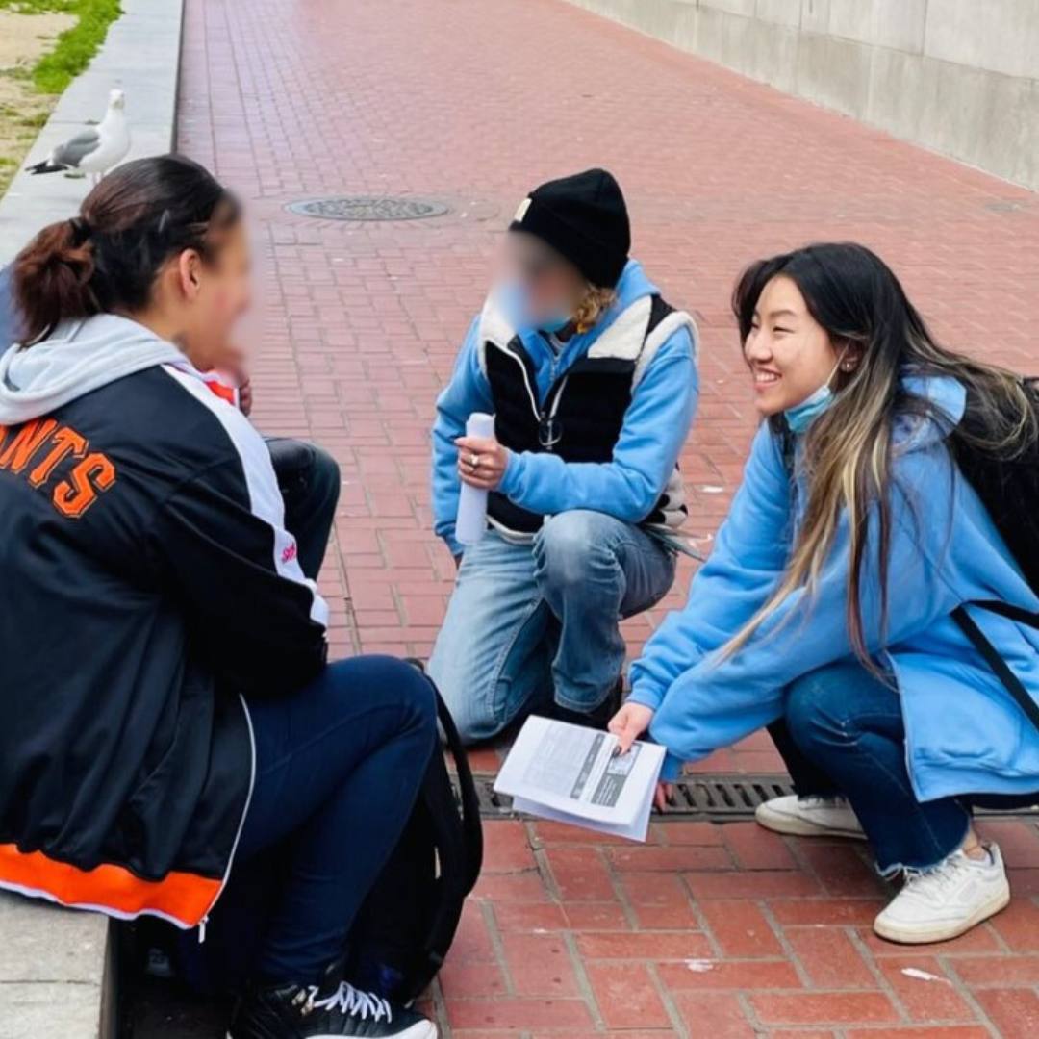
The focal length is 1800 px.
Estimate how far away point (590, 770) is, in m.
3.318
